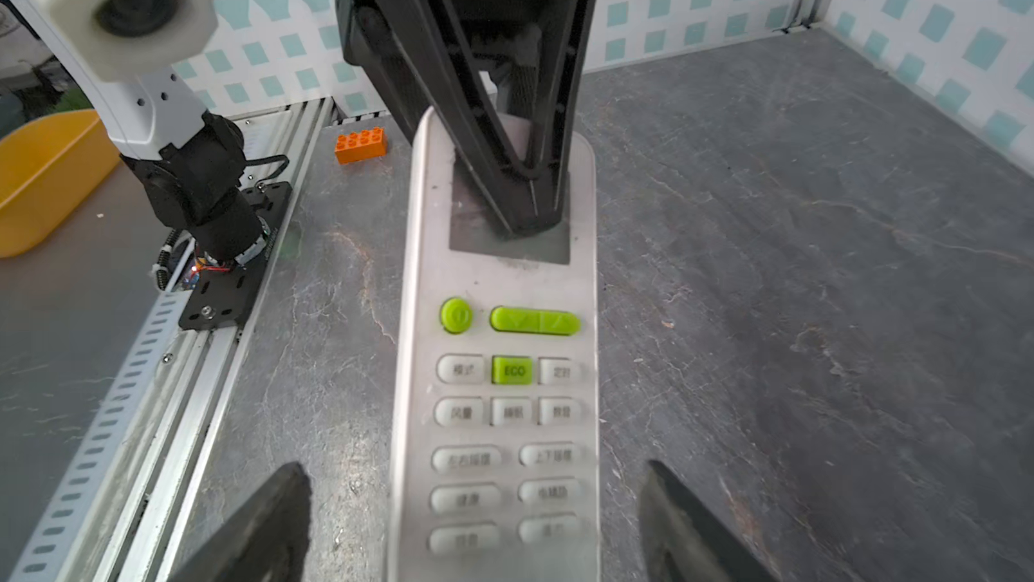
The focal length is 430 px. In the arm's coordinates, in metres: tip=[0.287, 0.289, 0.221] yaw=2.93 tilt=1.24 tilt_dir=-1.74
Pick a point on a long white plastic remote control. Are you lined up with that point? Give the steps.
Long white plastic remote control: pixel (492, 528)
Where the gripper would land if lowered vertically: (471, 505)
Gap right in the picture ≈ 0.004 m
Gap up in the picture ≈ -0.003 m
Picture right, in the arm's axes = (cos(yaw), sin(yaw)) = (cos(2.93), sin(2.93)) = (-0.978, 0.210)
Picture up, in the arm's axes = (-sin(yaw), cos(yaw)) = (-0.210, -0.978)
Move = gap right × picture right + gap up × picture up = 0.004 × (-0.978, 0.210) + (-0.003) × (-0.210, -0.978) = (-0.003, 0.004) m
New position = tip + move = (0.287, 0.289) + (-0.003, 0.004) = (0.284, 0.293) m
Distance to move = √((-0.003)² + 0.004²) = 0.005 m
Lined up (within 0.02 m)? 0.005 < 0.02, so yes
